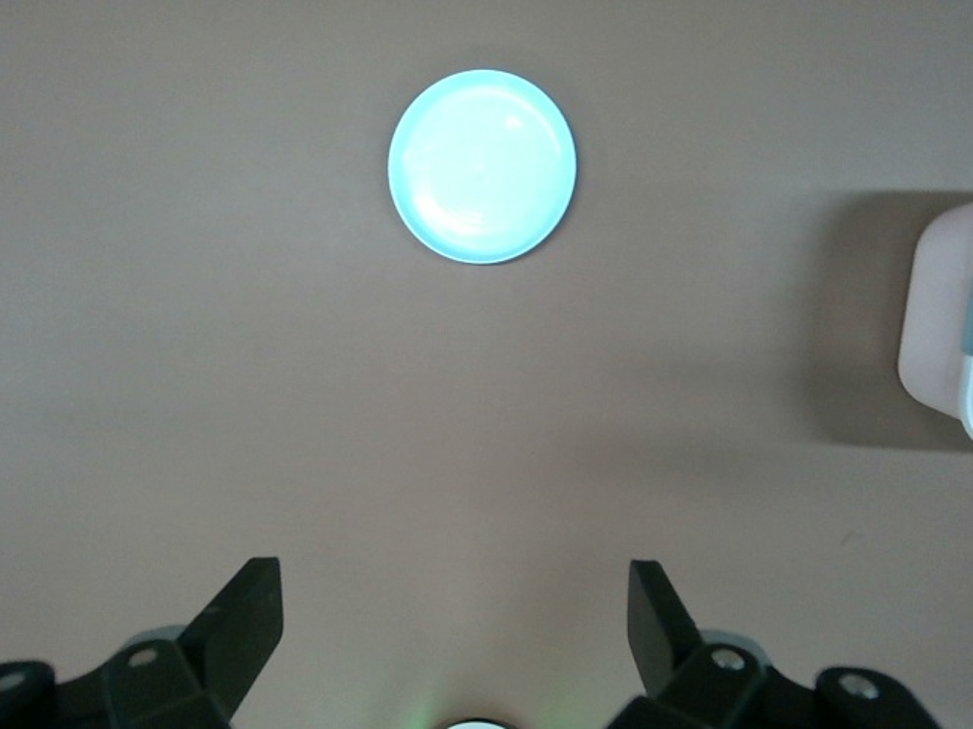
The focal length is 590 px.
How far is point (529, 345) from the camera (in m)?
0.623
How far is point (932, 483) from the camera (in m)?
0.612
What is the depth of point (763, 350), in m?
0.604
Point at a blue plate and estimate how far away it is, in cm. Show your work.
Position in the image: (481, 155)
Opposite edges: (481, 70), (481, 263)
Apparent size = 263 - 70 = 193 px
Physical size: about 18.5 cm
Depth = focal length * physical size / apparent size = 590 * 18.5 / 193 = 56.6 cm
